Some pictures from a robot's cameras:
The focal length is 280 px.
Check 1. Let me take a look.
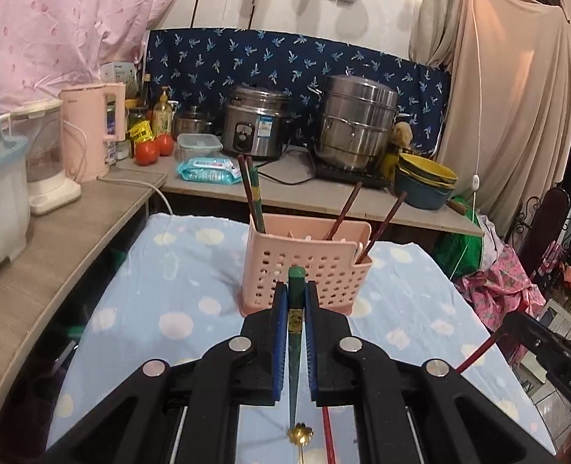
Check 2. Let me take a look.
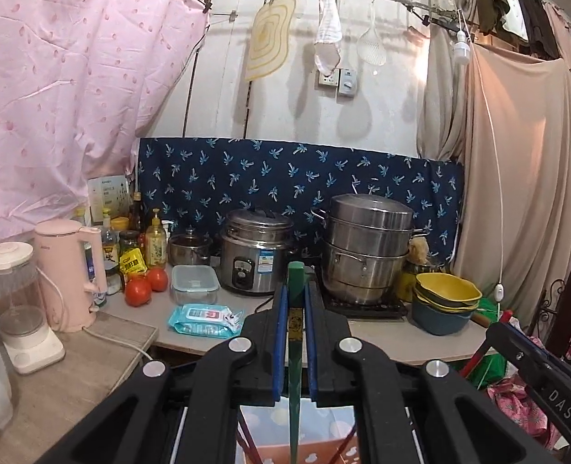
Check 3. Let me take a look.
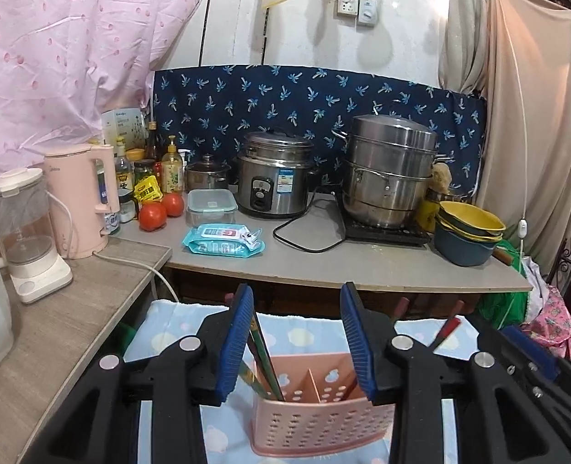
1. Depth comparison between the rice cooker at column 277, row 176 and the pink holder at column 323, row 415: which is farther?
The rice cooker
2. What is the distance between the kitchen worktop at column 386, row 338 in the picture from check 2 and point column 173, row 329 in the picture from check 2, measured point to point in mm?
592 mm
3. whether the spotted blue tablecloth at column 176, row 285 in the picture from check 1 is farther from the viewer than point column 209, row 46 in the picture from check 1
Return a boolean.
False
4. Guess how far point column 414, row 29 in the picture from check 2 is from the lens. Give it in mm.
1029 mm
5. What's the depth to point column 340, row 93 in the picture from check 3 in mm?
980 mm
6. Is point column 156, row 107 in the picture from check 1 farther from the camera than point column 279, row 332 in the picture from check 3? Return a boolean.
True
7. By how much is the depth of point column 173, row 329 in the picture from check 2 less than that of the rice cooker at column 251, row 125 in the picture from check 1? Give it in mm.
255 mm
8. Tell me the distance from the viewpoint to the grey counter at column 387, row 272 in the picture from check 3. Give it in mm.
681 mm
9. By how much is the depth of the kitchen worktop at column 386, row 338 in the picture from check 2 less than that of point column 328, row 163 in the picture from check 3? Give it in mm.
383 mm
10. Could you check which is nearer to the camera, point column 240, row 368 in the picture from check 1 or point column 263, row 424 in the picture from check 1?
Point column 240, row 368 in the picture from check 1
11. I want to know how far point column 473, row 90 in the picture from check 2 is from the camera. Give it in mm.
908 mm
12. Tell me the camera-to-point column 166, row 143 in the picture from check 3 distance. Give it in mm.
1016 mm
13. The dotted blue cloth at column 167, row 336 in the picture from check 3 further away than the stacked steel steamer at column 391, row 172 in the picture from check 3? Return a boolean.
False
